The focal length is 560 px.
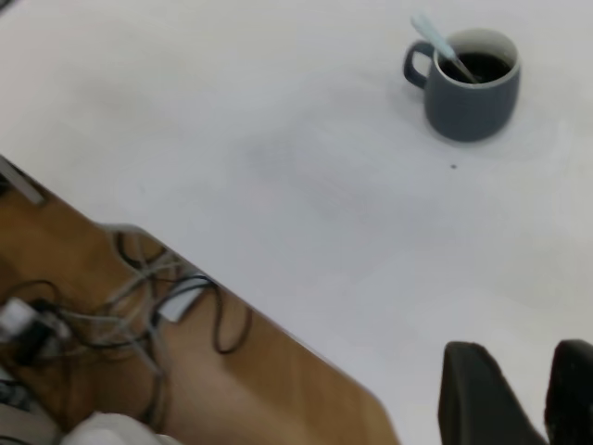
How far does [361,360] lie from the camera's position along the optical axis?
0.502 meters

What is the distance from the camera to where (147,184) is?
62.6 cm

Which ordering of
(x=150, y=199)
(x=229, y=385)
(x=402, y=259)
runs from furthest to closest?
(x=229, y=385) > (x=150, y=199) > (x=402, y=259)

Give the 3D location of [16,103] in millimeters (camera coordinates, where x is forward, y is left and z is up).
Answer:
(713, 346, 156)

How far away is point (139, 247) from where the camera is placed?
1.568m

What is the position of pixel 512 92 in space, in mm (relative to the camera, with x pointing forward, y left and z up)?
(549, -213, 131)

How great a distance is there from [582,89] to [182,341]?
1.098 m

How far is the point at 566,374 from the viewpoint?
0.120 m

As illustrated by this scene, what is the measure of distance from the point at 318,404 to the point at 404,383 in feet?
2.808

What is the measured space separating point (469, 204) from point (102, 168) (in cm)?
40.3

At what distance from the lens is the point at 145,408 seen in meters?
1.359

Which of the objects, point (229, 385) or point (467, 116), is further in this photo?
point (229, 385)

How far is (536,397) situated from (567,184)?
21.1cm

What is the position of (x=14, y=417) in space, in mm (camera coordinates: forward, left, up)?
(1219, 595, -407)

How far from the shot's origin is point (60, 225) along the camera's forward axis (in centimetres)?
168.3

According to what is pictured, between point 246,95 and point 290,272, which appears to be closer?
point 290,272

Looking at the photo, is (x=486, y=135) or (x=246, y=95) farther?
(x=246, y=95)

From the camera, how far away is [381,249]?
1.801ft

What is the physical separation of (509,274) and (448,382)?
1.444ft

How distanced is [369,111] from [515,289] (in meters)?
0.247

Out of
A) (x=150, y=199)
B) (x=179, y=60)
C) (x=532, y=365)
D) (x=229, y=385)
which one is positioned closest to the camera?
(x=532, y=365)

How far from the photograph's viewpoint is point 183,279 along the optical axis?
1.492 m

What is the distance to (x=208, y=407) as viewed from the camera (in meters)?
1.335
